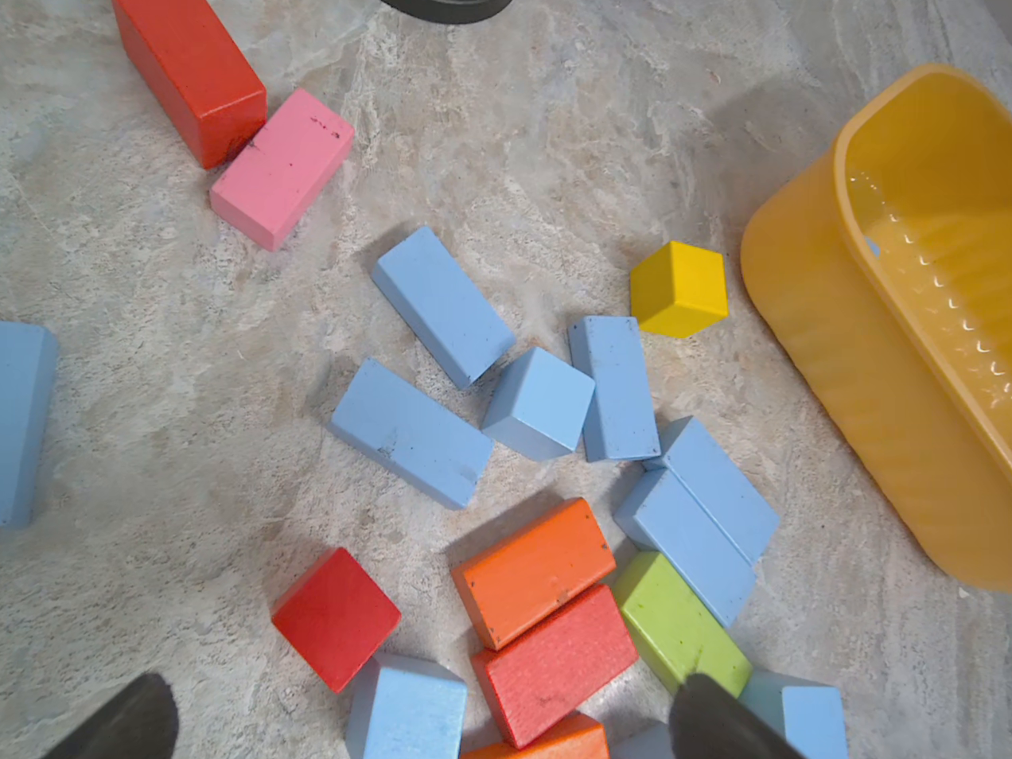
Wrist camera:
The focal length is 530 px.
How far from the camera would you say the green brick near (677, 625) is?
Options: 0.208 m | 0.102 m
0.208 m
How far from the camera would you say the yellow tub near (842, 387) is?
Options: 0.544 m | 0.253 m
0.253 m
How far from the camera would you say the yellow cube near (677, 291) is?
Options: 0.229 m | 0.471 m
0.229 m
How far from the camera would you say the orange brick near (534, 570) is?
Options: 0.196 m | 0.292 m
0.196 m
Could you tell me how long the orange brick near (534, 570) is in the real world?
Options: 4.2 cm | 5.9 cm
5.9 cm
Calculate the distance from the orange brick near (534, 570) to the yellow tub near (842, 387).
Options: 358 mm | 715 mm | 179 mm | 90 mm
179 mm
